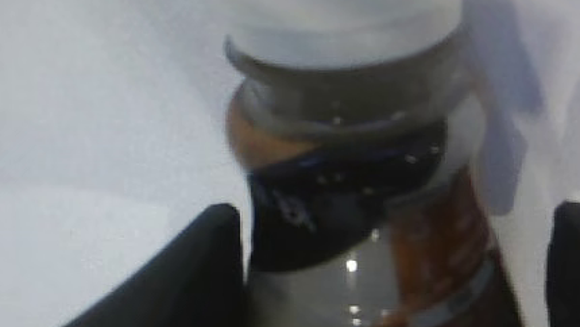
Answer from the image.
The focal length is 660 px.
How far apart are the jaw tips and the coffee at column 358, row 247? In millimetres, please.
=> 36 millimetres
